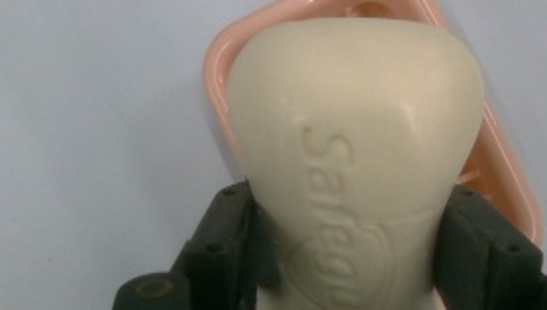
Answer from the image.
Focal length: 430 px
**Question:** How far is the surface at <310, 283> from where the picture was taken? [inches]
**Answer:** 3.4

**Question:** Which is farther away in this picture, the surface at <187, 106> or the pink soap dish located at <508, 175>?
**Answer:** surface at <187, 106>

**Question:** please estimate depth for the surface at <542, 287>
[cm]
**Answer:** 6.4

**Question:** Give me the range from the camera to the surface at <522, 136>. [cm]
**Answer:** 16.9

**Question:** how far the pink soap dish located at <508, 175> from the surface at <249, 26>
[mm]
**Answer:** 99

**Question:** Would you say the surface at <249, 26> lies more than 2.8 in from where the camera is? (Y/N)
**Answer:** Y

